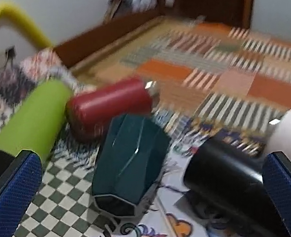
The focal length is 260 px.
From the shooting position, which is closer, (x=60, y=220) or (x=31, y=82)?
(x=60, y=220)

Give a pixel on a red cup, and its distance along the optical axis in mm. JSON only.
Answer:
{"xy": [112, 103], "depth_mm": 336}

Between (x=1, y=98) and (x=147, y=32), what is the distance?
0.826 metres

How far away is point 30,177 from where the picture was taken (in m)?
0.106

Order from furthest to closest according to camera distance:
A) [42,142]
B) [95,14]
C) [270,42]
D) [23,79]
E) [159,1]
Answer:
1. [95,14]
2. [159,1]
3. [270,42]
4. [23,79]
5. [42,142]

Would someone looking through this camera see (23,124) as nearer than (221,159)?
No

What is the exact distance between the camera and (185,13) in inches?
110.40

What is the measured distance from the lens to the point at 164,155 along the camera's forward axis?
0.890 feet

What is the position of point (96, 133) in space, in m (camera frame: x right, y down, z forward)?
(-0.061, 0.019, 0.327)

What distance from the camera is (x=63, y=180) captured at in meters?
0.290

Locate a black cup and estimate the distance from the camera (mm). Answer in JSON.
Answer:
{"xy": [226, 182], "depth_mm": 221}

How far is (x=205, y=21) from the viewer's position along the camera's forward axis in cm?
272.9

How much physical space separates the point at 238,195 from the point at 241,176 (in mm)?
17

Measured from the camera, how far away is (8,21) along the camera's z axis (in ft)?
3.943

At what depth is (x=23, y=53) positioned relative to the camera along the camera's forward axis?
139.0 centimetres

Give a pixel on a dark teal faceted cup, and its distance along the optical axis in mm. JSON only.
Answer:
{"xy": [130, 162], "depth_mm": 238}

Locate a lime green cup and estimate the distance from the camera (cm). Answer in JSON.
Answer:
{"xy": [30, 127], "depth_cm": 27.8}

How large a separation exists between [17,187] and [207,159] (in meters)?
0.178

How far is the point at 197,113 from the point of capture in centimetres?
71.2

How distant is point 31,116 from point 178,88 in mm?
581

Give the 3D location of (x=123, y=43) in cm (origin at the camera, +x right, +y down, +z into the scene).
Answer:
(-9.6, -32.0, 110.9)
